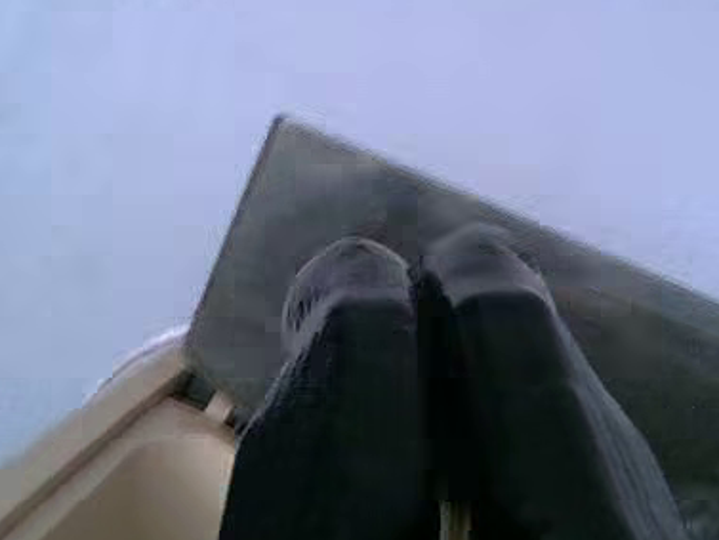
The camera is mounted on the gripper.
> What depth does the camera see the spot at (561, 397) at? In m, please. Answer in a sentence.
It's 0.07 m away.
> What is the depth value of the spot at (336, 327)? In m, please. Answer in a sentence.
The spot at (336, 327) sits about 0.07 m away.
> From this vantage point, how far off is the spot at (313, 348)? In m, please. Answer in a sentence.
Its depth is about 0.07 m.
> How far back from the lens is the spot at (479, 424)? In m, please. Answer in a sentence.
I'd say 0.07 m.
